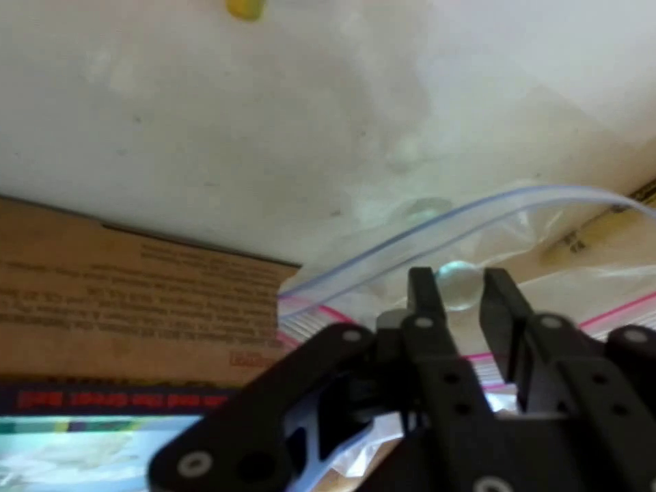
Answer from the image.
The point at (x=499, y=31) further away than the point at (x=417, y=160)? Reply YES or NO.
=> NO
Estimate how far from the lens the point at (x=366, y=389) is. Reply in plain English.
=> The point at (x=366, y=389) sits about 0.119 m away.
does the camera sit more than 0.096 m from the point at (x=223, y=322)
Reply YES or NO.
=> YES
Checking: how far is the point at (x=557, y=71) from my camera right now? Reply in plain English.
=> Roughly 0.148 m from the viewpoint.
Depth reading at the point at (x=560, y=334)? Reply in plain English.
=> 0.117 m.
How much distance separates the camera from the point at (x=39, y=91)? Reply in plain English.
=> It's about 0.123 m away.
